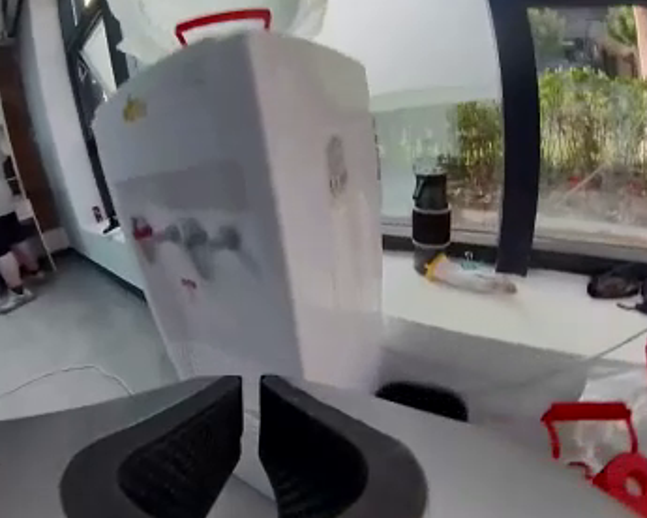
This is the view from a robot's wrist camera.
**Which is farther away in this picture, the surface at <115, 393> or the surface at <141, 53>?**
surface at <115, 393>

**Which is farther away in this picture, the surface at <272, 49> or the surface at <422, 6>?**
surface at <422, 6>

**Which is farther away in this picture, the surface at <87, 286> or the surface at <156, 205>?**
surface at <87, 286>

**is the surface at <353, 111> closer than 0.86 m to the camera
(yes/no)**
yes

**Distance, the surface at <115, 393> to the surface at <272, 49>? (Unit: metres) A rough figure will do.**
1.19

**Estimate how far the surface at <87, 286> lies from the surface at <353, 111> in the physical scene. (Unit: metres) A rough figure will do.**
2.25

